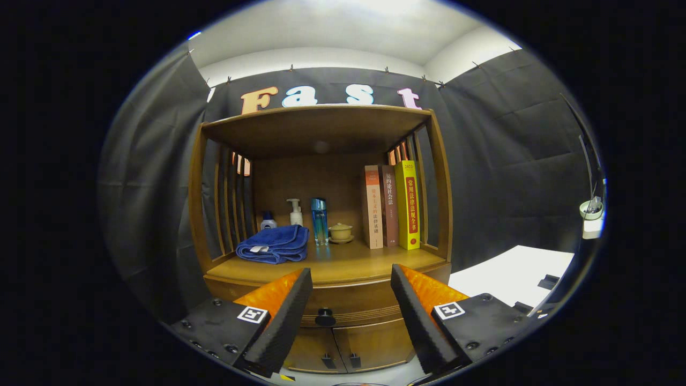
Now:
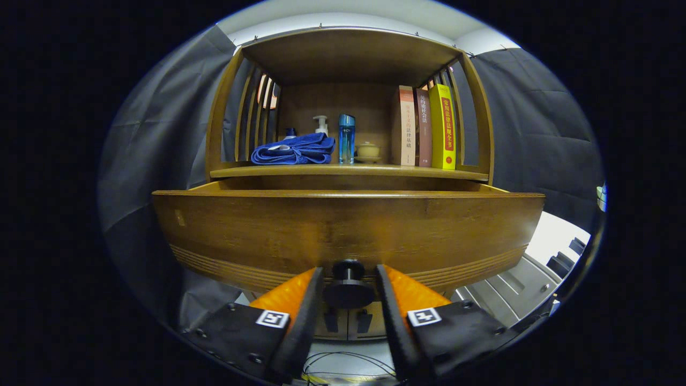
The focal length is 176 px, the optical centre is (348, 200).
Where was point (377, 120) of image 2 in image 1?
[346, 197]
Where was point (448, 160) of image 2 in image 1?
[412, 241]
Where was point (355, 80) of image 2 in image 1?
[323, 153]
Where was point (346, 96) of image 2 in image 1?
[315, 172]
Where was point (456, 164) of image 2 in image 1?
[420, 244]
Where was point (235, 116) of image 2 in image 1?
[213, 180]
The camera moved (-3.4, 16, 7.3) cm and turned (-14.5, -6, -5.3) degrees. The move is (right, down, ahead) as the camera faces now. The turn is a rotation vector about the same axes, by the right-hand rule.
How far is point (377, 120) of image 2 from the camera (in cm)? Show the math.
Match in image 1: (346, 197)
Lens distortion: too large to triangulate
Depth by eye ≈ 61.3 cm
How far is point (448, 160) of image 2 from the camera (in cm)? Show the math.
Match in image 1: (412, 241)
Lens distortion: too large to triangulate
Depth by eye ≈ 40.3 cm
